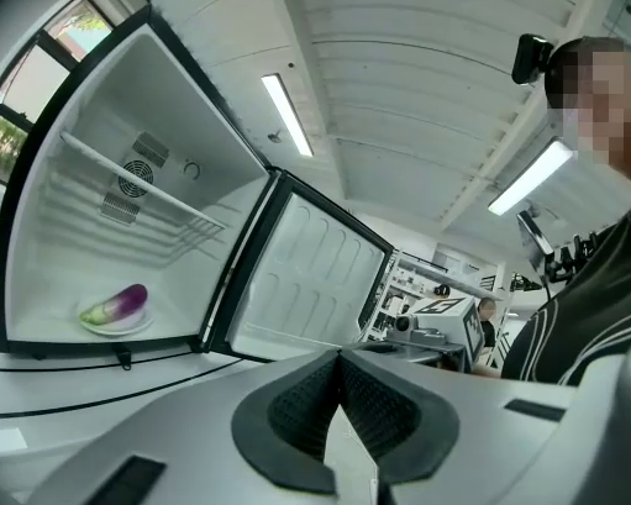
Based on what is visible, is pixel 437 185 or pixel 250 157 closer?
pixel 250 157

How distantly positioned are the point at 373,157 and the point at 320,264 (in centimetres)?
244.7

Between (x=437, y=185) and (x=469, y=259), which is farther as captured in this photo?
(x=469, y=259)

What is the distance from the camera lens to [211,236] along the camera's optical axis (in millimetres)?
422

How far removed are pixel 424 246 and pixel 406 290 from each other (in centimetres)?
120.8

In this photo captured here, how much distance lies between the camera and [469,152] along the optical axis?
1491 millimetres

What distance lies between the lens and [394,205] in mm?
3233

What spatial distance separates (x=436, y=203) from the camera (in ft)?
8.368

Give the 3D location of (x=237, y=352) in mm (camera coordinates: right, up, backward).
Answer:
(-178, -222, -376)

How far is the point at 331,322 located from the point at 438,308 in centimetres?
35.2

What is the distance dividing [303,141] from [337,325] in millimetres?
2293

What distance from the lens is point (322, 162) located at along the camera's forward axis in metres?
2.925

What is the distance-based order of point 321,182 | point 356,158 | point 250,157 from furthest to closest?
1. point 321,182
2. point 356,158
3. point 250,157

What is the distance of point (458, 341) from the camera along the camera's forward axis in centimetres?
14.1

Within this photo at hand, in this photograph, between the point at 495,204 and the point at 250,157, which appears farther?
the point at 495,204

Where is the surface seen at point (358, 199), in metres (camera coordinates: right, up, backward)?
(0.862, 1.085, -3.637)

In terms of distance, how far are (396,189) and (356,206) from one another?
0.963 meters

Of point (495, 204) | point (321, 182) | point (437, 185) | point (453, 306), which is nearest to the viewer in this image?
point (453, 306)

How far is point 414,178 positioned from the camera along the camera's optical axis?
2326 mm

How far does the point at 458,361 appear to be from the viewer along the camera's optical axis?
130 millimetres

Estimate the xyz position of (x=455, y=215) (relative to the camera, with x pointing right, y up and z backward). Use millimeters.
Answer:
(2124, 594, -2389)

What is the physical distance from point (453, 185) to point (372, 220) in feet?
5.611

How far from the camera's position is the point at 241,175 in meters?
0.425
